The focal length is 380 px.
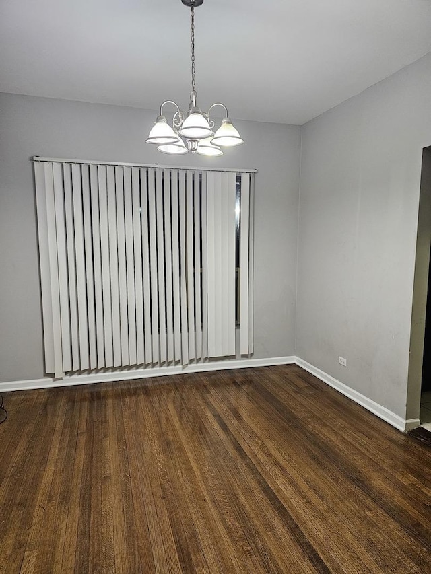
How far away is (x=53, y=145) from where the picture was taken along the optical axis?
381 cm

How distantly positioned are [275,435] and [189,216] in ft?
7.93

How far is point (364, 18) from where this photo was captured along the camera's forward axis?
2.36 meters

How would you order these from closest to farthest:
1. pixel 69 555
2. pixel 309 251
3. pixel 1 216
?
pixel 69 555
pixel 1 216
pixel 309 251

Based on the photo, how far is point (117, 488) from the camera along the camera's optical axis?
7.82 feet

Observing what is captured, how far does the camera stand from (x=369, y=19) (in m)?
2.36

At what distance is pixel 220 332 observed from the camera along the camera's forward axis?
14.9 ft

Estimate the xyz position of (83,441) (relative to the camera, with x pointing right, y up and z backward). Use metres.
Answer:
(-1.01, -1.19, -2.94)

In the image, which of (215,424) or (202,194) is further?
(202,194)

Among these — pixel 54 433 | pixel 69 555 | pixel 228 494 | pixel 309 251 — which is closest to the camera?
pixel 69 555

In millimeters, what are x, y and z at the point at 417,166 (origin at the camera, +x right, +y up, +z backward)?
(1544, 920, -2932)

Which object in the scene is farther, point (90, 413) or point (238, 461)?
point (90, 413)

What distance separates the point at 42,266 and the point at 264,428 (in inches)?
104

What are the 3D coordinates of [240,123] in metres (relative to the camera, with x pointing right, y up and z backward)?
(0.29, 1.86, -4.36)

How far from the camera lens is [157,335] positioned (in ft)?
14.1

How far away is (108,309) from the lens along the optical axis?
13.5ft

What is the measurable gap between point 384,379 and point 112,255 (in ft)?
9.50

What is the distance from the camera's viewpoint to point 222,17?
236 centimetres

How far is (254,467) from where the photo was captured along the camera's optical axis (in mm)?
2621

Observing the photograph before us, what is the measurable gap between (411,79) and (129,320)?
3.37 meters

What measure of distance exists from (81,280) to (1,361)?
3.70 feet

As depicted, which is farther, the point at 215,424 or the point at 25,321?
the point at 25,321

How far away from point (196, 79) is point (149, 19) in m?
0.96
